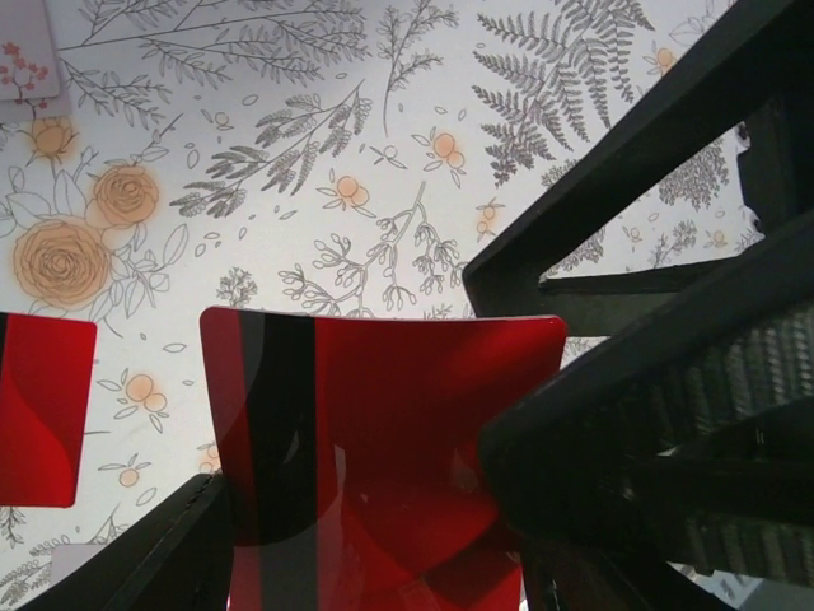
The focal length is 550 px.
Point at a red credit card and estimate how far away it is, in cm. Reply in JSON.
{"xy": [15, 420], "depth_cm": 24.1}
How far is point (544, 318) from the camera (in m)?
0.079
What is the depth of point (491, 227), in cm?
30.0
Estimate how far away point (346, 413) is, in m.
0.083
